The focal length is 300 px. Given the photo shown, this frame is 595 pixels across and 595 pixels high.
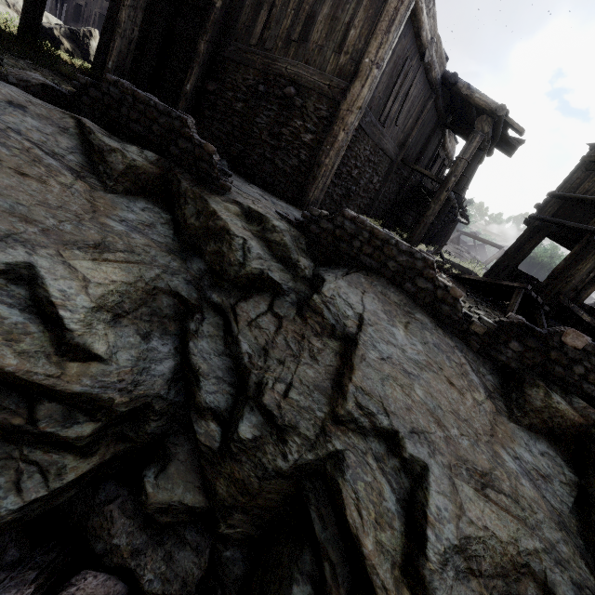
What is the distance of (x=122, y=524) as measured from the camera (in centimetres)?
402

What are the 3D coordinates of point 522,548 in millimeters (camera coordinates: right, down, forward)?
(2487, 2775, 3295)

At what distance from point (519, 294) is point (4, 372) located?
9297mm

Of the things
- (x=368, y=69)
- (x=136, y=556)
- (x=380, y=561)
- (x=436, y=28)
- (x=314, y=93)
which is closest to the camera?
(x=380, y=561)

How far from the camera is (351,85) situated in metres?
6.64

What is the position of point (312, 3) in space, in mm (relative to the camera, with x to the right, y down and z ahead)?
(357, -6838, 6914)

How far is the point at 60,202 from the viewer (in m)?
3.86

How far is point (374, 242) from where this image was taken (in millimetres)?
5129

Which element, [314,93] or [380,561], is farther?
[314,93]

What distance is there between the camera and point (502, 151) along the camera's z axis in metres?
12.9

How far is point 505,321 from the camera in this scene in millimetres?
4523

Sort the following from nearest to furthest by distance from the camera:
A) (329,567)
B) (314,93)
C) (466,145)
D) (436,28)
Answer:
(329,567)
(314,93)
(436,28)
(466,145)

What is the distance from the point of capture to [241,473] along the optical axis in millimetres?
3863

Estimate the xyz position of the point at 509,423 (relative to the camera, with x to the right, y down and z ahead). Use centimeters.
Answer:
(297, 177, 418)

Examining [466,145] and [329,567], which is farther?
[466,145]

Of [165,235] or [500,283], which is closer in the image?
[165,235]

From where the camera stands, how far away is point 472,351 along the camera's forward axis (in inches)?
187

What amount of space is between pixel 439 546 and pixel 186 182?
237 inches

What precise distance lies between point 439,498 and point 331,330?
2359 millimetres

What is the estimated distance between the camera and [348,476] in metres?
3.43

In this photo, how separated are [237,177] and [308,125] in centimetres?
215

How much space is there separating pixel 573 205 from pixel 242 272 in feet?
37.7

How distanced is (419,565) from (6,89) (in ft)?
25.1
